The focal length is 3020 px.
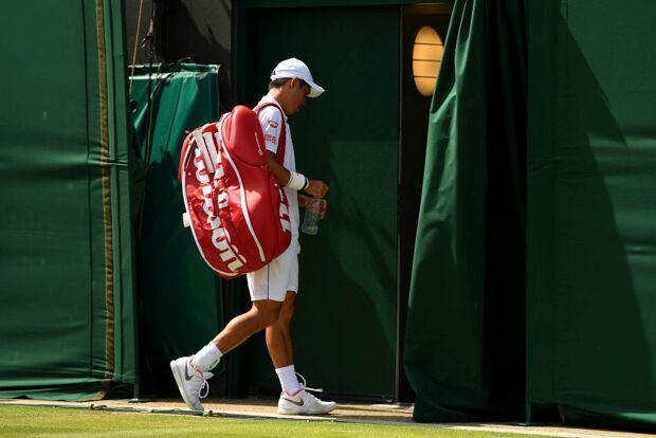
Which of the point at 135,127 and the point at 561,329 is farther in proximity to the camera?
the point at 135,127

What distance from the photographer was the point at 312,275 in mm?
19250

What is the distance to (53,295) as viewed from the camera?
18.7m

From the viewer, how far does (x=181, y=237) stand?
19.2 meters

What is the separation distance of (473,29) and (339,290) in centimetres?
296

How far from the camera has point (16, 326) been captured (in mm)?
18922

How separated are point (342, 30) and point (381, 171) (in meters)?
0.94

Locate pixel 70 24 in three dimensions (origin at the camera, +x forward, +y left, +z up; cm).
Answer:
(1850, 158, 119)

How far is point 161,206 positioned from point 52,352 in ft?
4.19

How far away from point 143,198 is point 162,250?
0.36 meters

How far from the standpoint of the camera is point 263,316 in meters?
17.1

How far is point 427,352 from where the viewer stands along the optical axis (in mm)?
16906

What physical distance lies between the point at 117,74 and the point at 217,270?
176 centimetres

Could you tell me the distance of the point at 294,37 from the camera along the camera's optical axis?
1925cm

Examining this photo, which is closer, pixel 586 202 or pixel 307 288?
pixel 586 202

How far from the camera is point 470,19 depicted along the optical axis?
16.8m

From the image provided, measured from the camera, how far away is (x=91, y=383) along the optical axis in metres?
18.5

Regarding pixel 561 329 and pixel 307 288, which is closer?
pixel 561 329

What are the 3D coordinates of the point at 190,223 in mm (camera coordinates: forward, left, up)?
(17109, 777, -27)

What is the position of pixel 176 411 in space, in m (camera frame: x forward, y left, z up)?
(17.25, 0.87, -1.10)

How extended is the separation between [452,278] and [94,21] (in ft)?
10.1
